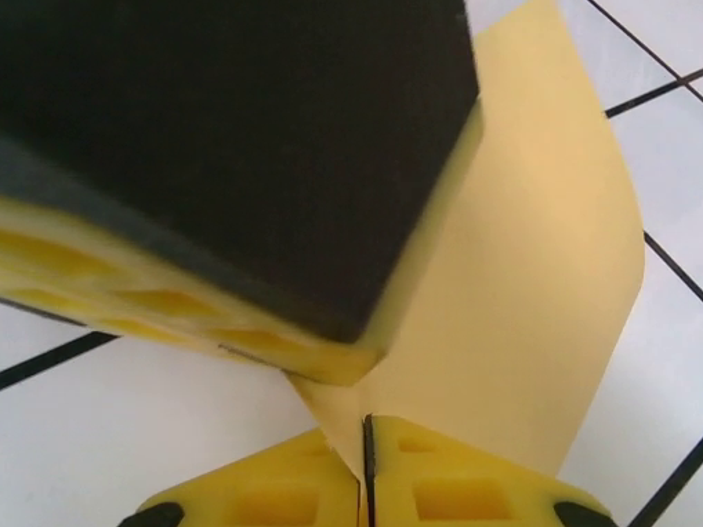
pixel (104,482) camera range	10.4 cm
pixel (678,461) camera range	13.9 cm
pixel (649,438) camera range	14.0 cm
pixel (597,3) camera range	26.2 cm
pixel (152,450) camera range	10.9 cm
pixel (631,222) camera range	18.2 cm
